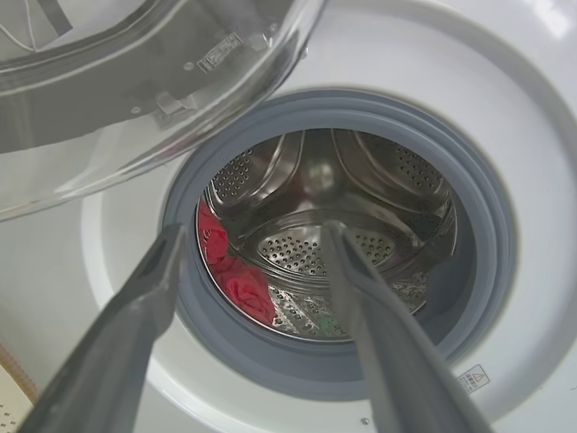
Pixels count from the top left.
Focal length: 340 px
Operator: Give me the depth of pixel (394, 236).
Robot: approx. 749 millimetres
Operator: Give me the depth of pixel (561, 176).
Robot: approx. 298 millimetres
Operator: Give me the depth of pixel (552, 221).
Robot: approx. 313 millimetres
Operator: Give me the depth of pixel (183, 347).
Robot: approx. 412 millimetres
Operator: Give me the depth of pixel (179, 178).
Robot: approx. 339 millimetres
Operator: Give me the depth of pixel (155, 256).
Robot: approx. 95 millimetres
